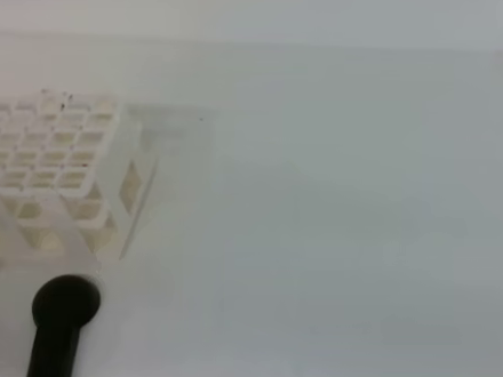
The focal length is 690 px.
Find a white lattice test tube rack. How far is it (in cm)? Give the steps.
Position in the image: (47, 171)
Opposite edges: (47, 257), (49, 93)
Span in the image = √((49 - 47)² + (257 - 93)²) = 164 px
Actual span ≈ 11.1 cm
Depth = focal length × actual span / span in the image = 690 × 11.1 / 164 = 46.7 cm
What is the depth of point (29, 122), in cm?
46.0
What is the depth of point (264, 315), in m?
0.43
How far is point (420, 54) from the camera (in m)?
0.59
